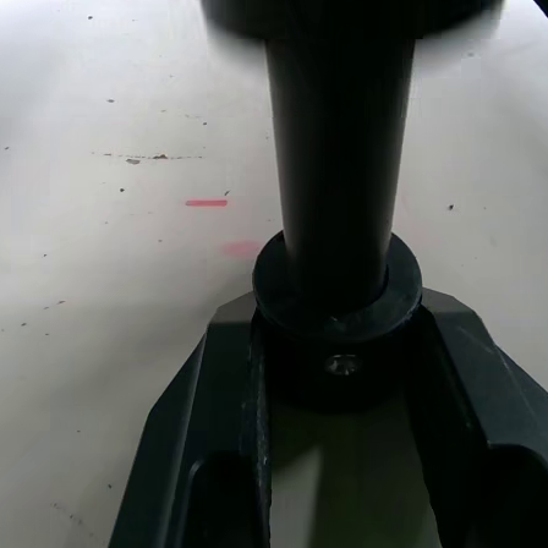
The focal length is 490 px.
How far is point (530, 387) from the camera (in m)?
0.063
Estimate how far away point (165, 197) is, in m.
0.134
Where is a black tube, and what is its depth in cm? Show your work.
Pixel: (343, 192)
Edge pixels: (279, 173), (397, 176)
Size in pixels = √((397 - 279)² + (176 - 173)²) = 118 px
True size ≈ 1.5 cm
Distance from the camera = focal length · true size / size in pixels = 490 · 1.5 / 118 = 6.2 cm
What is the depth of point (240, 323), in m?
0.076
